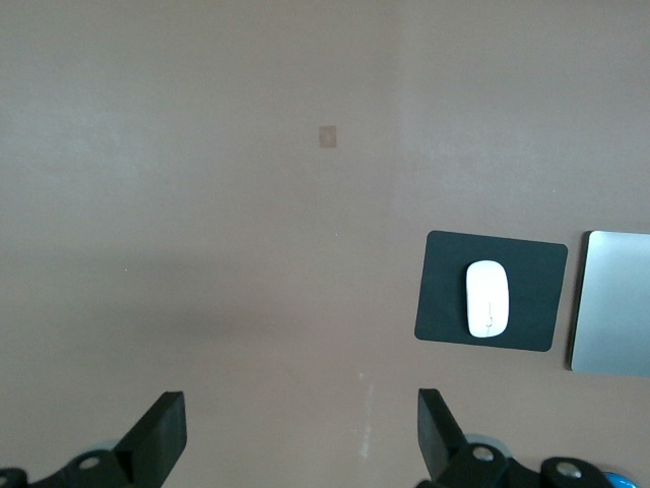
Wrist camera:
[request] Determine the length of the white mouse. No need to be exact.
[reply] I'd say 0.11 metres.
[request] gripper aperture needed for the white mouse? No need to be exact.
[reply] 0.06 metres
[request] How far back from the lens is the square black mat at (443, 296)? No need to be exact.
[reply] That's 0.57 metres.
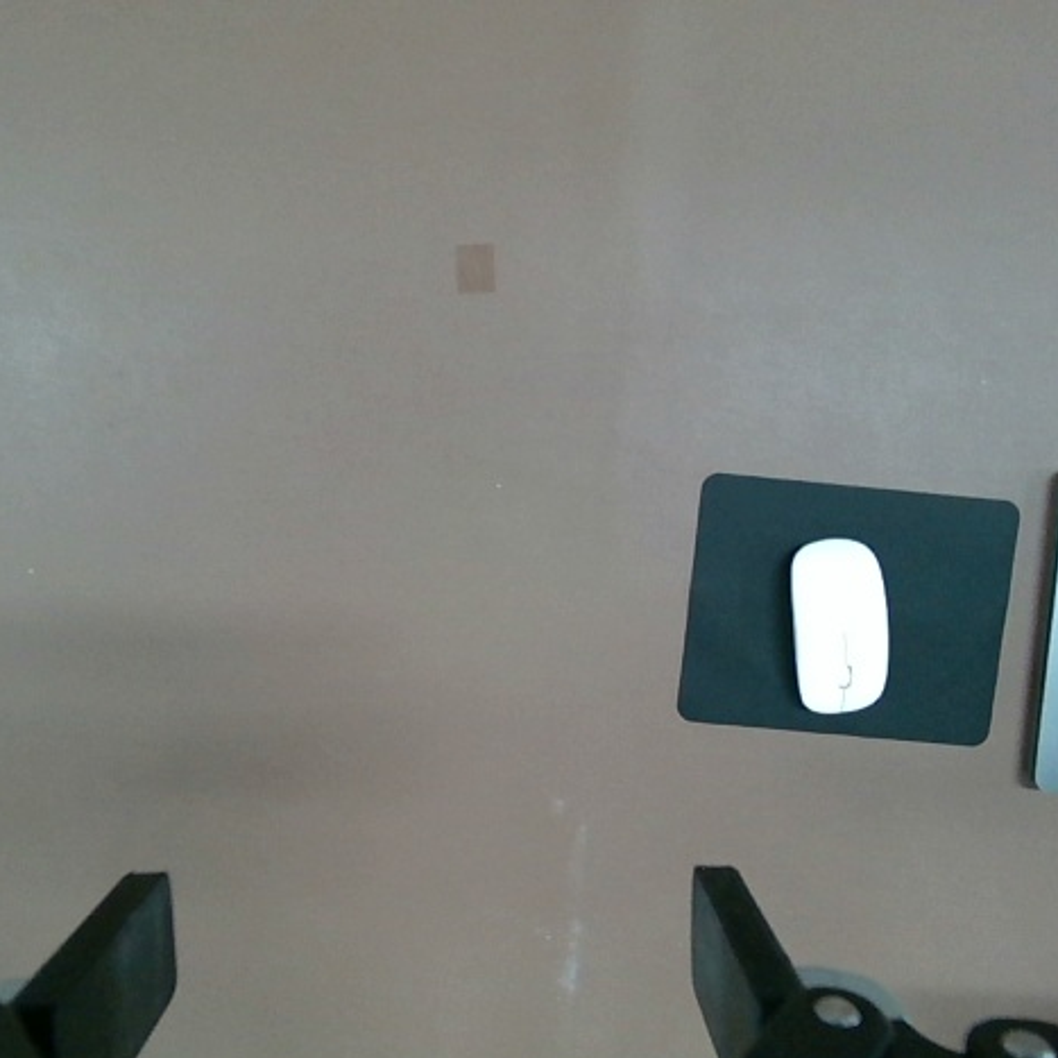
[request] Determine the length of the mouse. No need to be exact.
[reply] I'd say 0.11 metres.
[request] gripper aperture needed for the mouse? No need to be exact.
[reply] 0.06 metres
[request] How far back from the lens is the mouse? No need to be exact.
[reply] That's 0.54 metres.
